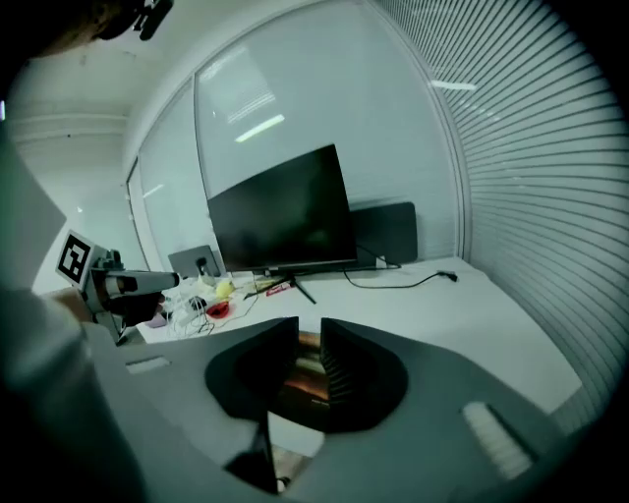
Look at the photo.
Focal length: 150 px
Question: how much deeper in the frame is the point at [290, 291] than the point at [303, 317]
Answer: 159 mm

Question: Would you say the point at [266, 296] sits under 300 mm away from the camera?
Answer: no

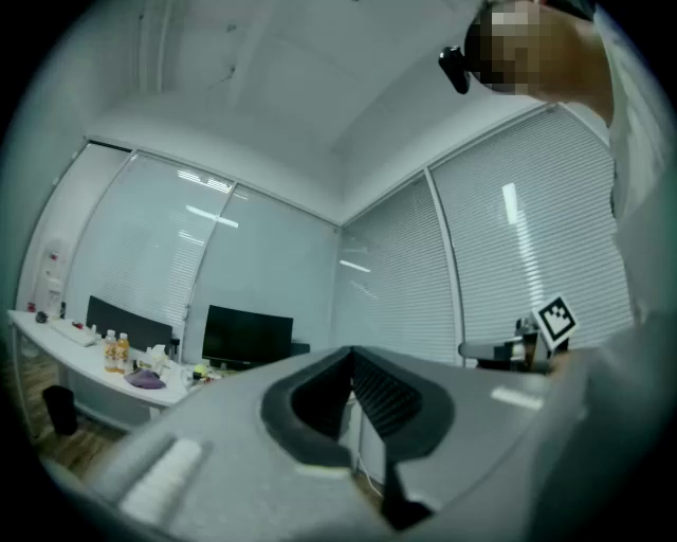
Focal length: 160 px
Question: how much deeper in the frame is the point at [303, 186] than the point at [268, 220]
Answer: 298 mm

Question: Would you say the point at [286, 339] sits under 1800 mm away from the camera?
Answer: yes

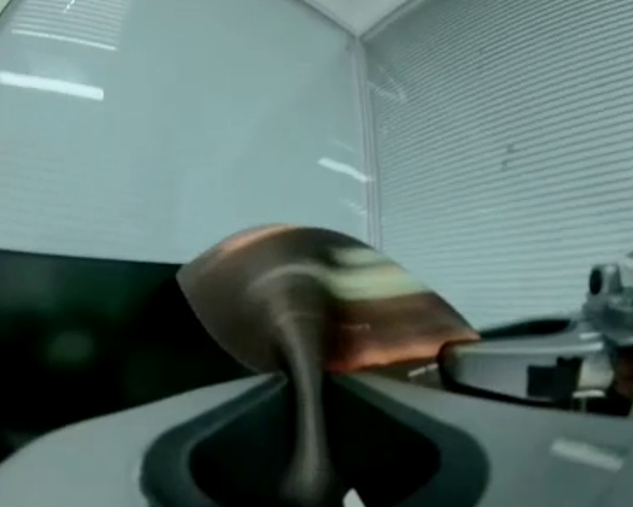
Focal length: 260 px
Question: how much deeper in the frame is the point at [361, 50] than the point at [187, 175]
Answer: 462 mm

Question: Would you say the point at [307, 49] sits under 500 mm away from the camera?
Answer: no

